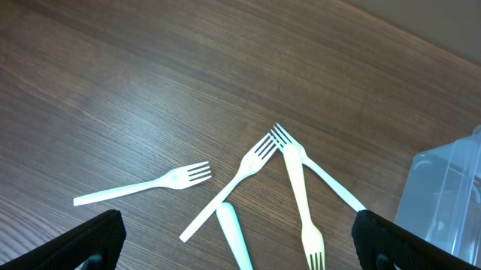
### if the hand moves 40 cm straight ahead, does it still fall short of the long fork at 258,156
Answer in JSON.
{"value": false}

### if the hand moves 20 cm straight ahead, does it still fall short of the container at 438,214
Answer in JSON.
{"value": false}

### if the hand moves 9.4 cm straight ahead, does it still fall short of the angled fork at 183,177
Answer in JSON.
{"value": true}

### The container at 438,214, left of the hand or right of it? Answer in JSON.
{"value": "right"}

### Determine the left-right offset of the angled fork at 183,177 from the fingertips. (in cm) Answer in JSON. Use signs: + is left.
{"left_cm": 7.3}

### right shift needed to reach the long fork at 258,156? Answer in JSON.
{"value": true}

